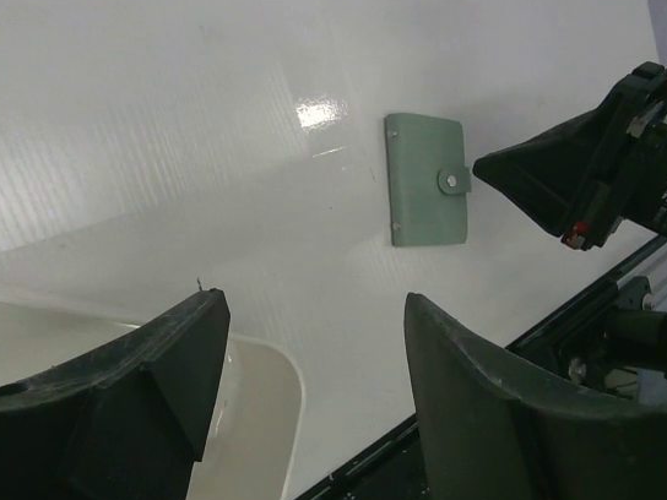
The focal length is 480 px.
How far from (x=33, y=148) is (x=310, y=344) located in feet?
0.675

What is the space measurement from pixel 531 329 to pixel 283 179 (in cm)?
29.8

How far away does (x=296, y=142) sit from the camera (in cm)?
33.1

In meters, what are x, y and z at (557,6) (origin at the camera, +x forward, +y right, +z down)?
(0.502, 0.238, -0.259)

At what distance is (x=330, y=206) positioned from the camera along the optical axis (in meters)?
0.345

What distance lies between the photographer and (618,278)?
0.548 m

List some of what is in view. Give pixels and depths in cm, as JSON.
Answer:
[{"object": "white oblong tray", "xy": [281, 433], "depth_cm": 24.7}, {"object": "card holder", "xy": [426, 180], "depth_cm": 38.7}]

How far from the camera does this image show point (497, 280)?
0.443m

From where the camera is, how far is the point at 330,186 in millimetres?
345

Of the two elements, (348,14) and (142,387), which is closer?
(142,387)

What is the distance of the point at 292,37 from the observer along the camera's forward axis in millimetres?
331

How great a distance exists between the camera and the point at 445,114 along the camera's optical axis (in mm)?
410

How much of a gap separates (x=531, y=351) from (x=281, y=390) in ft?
0.990

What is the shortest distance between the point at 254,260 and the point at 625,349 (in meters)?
0.413

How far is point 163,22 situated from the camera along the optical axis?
28.4 cm

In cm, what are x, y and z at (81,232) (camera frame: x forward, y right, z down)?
(26.0, -13.9, -1.0)

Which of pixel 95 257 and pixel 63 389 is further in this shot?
pixel 95 257

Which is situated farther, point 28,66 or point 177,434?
point 28,66
